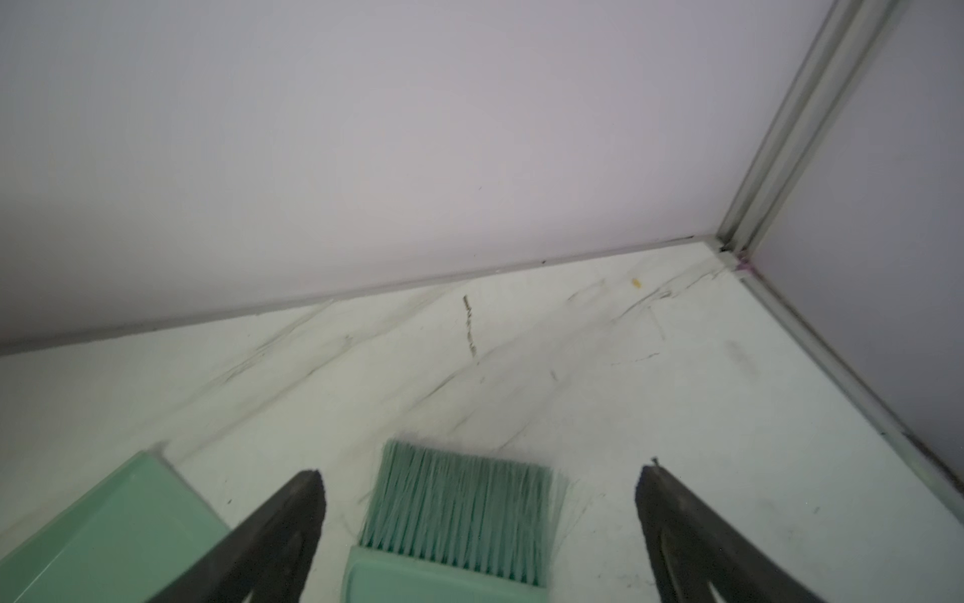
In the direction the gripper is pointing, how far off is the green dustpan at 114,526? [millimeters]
80 mm from the fingertips.
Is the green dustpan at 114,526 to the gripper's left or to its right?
Should be left.
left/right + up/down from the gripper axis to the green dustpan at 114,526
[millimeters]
Move 246 mm to the left and 152 mm down.
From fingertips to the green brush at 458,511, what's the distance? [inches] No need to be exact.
My estimate: 6 in.
